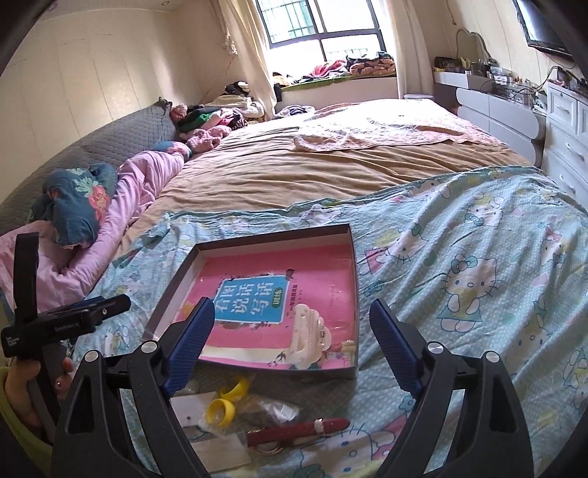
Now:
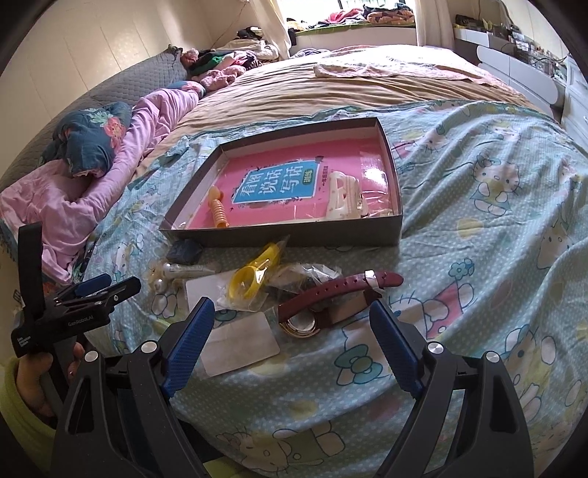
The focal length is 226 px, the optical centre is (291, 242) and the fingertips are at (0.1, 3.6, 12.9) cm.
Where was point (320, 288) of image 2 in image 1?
[278, 431]
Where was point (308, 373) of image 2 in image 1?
out of view
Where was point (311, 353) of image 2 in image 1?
[275, 466]
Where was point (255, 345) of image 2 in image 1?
[231, 458]
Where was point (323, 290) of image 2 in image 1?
[280, 433]
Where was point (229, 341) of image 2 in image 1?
[210, 453]
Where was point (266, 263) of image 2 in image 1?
[237, 399]
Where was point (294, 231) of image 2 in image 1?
[259, 371]
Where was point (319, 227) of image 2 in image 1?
[280, 371]
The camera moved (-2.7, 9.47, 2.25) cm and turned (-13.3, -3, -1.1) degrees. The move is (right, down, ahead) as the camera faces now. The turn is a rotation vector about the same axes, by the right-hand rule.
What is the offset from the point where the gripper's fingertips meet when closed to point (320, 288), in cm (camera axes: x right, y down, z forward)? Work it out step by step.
Same point in image 1: (278, 431)
Lens distortion: too large to triangulate
Estimated depth ~ 15.9 cm
Right of the camera ~ 2.1 cm
Down from the camera ~ 3.4 cm
From the fingertips = (right, down, depth) - fingertips = (2.1, 3.4, 15.9) - (0.1, 3.6, 12.9) = (2.0, -0.2, 3.0) cm
Between the fingers? no
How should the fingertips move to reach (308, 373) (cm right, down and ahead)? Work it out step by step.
Same point in image 1: out of view, so can't triangulate
Estimated depth ~ 15.1 cm
Right of the camera ~ 1.2 cm
Down from the camera ~ 10.0 cm
From the fingertips = (right, down, depth) - fingertips = (1.2, 10.0, 15.1) - (0.1, 3.6, 12.9) = (1.1, 6.4, 2.2) cm
Between the fingers? no
